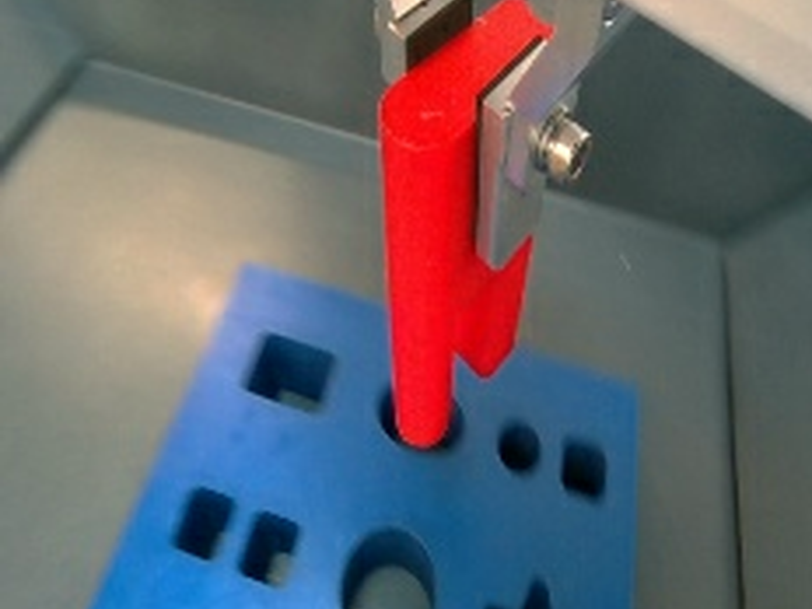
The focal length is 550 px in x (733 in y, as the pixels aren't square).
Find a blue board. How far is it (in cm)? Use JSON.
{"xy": [281, 481], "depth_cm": 25.9}
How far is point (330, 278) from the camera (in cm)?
37.3
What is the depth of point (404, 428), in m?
0.188
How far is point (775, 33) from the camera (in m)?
0.061
